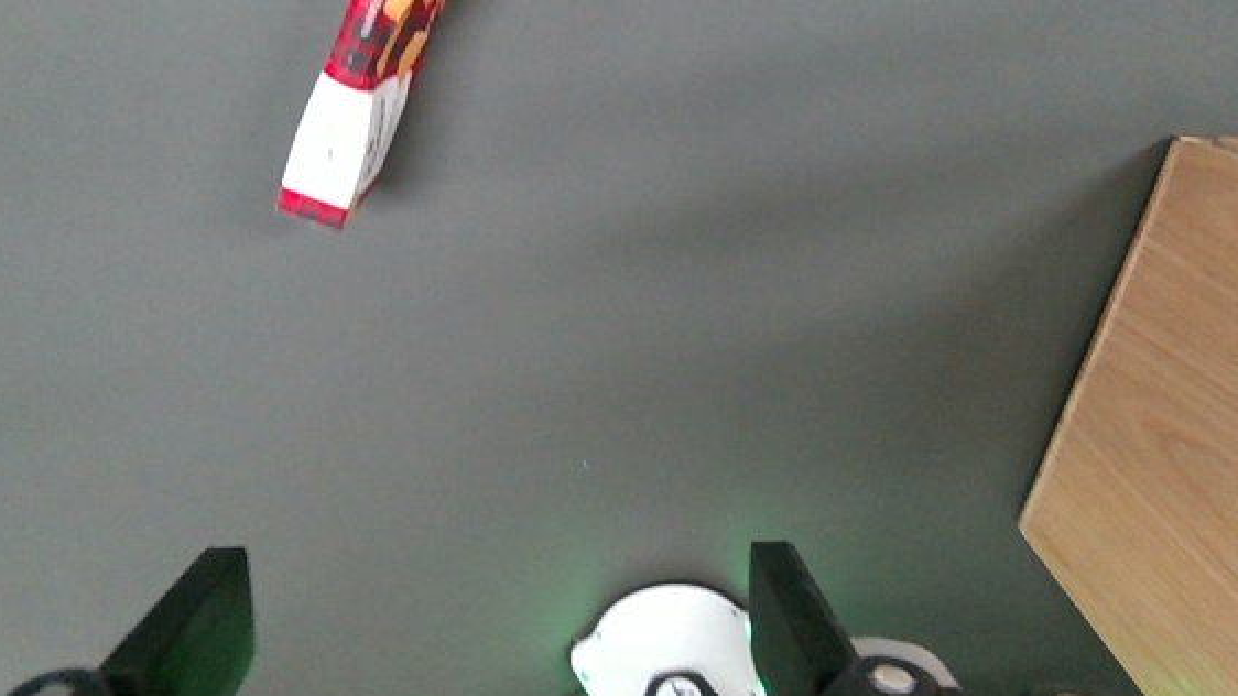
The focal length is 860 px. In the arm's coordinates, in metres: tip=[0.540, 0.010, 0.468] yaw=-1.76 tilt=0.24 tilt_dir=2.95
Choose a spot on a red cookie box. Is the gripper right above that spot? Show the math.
Red cookie box: pixel (375, 38)
Going straight down, the gripper lands at: (534, 83)
Gap right in the picture: about -0.093 m
Gap up in the picture: about 0.040 m
Picture right, in the arm's axes = (cos(yaw), sin(yaw)) = (cos(-1.76), sin(-1.76)) = (-0.188, -0.982)
Picture up, in the arm's axes = (-sin(yaw), cos(yaw)) = (0.982, -0.188)
Move = gap right * picture right + gap up * picture up = -0.093 * (-0.188, -0.982) + 0.040 * (0.982, -0.188) = (0.057, 0.084) m
Target = tip + move = (0.540, 0.010) + (0.057, 0.084) = (0.597, 0.094) m
Distance to move = sqrt(0.057^2 + 0.084^2) = 0.102 m
Lined up (within 0.02 m)? 0.102 >= 0.02, so no
